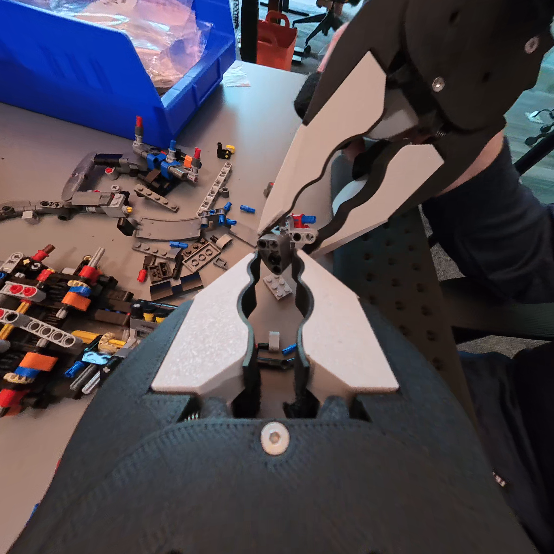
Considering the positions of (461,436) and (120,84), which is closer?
(461,436)

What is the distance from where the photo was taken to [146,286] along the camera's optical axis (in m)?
0.192

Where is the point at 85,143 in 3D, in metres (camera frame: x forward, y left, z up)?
(0.258, 0.213, 0.148)

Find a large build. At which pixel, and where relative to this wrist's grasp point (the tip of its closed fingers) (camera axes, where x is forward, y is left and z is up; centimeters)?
(44, 317), offset (0.3, 15.5, -4.2)

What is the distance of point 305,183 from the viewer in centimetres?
12.9

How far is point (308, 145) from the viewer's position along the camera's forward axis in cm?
12.1

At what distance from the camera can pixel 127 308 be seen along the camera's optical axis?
0.559 ft

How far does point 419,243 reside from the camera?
0.231 metres

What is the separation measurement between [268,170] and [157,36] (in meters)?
0.191

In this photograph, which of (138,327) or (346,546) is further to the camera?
(138,327)

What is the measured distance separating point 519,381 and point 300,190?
1.222ft

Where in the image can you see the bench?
[257,120]

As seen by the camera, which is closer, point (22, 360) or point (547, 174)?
point (22, 360)

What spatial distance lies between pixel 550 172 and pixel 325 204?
256.6 cm

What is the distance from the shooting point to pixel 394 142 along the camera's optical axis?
0.130 metres

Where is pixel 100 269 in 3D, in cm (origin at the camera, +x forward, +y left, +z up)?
(19.3, 14.7, 0.6)

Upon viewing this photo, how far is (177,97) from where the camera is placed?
0.237m

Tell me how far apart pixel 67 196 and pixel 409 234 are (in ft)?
1.055

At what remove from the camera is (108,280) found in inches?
6.76

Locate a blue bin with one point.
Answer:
[99, 60]
